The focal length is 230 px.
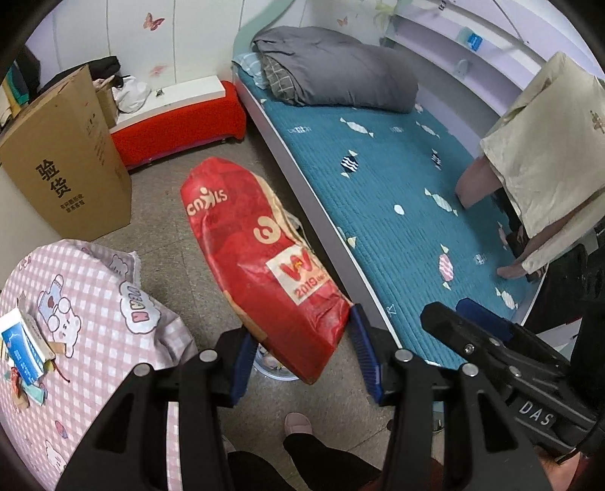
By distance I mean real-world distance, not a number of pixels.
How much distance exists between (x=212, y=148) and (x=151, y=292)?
37.21 inches

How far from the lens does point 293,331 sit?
0.331ft

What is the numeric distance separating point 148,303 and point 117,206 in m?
0.993

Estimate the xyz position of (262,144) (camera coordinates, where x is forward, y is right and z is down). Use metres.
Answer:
(1.370, -0.266, -0.695)

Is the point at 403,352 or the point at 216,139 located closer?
the point at 403,352

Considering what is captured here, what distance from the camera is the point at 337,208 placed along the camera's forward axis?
2.300 feet

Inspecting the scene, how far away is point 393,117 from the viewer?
1.087 m

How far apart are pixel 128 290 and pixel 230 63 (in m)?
1.540

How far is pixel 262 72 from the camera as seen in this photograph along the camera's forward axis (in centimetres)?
95.0

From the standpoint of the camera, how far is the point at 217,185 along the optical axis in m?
0.103

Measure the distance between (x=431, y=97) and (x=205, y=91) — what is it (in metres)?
1.495

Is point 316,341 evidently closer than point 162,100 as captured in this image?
Yes

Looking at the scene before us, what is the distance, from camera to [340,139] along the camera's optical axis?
871 mm

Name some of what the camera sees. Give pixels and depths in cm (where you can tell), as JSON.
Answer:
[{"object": "bin", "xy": [272, 368]}, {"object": "red paper bag", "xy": [264, 257], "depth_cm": 10.7}, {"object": "teal bed", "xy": [397, 188], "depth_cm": 79.8}, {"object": "pink checked cloth", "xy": [75, 321]}, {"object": "blue-and-white packet", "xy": [22, 347]}, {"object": "red bench", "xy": [177, 124], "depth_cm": 98.7}]

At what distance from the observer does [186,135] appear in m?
1.078

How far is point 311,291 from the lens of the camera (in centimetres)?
11.4

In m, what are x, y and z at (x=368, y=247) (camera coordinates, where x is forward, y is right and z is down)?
(0.653, 0.183, -0.016)

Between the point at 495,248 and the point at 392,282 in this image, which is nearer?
the point at 392,282
